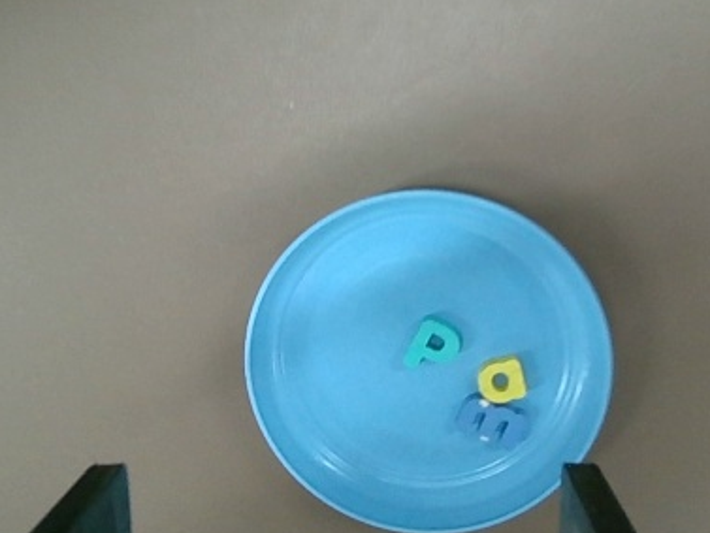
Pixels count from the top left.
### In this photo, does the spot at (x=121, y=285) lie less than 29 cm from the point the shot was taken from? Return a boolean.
False

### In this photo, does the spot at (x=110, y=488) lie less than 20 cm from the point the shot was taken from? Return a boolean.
True

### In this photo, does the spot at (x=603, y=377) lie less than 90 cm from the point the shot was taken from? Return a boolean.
True

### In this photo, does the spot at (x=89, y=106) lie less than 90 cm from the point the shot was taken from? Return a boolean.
True

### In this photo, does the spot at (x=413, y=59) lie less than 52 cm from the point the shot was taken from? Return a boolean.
True

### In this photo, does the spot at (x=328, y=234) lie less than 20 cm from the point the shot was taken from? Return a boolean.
False

